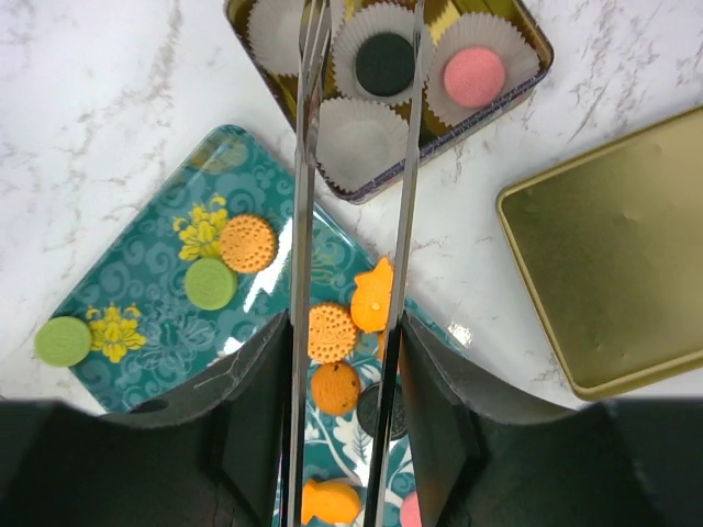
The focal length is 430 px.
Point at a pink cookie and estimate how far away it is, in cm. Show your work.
Position in the image: (475, 74)
Opposite edges: (444, 77), (504, 77)
Apparent size = 504 - 444 = 60 px
Real size ≈ 4.3 cm
Distance = focal length × real size / apparent size = 430 × 4.3 / 60 = 30.8 cm
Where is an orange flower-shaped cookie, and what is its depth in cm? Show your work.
Position in the image: (375, 284)
Opposite edges: (367, 332), (374, 267)
Apparent size = √((374 - 367)² + (332 - 267)²) = 65 px
Real size ≈ 5.1 cm
Distance = focal length × real size / apparent size = 430 × 5.1 / 65 = 33.7 cm
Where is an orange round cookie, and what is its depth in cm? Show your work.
Position in the image: (247, 236)
Opposite edges: (248, 214), (248, 272)
Apparent size = 272 - 214 = 58 px
Real size ≈ 4.7 cm
Distance = focal length × real size / apparent size = 430 × 4.7 / 58 = 34.8 cm
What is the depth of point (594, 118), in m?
0.317
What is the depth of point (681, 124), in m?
0.305
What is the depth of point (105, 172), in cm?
38.4
